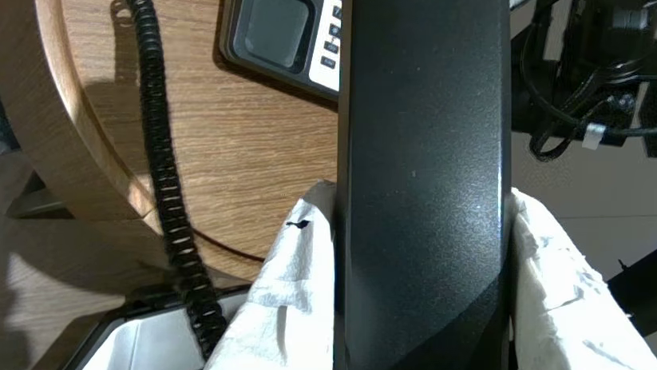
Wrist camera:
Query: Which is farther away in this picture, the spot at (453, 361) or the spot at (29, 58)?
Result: The spot at (29, 58)
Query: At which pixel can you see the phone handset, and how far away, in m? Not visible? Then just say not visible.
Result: (425, 173), 0.12 m
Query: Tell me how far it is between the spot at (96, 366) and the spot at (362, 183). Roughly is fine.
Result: 0.64 m
